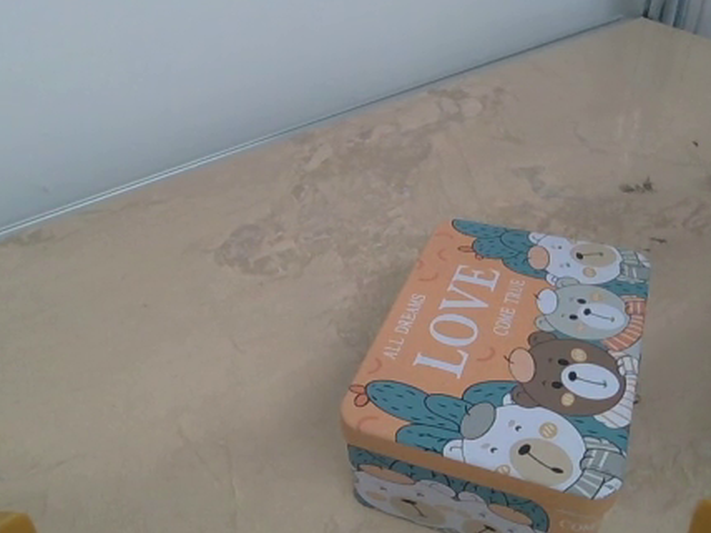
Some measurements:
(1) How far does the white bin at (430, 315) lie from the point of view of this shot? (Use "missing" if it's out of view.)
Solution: missing
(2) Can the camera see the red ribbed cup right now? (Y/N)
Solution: N
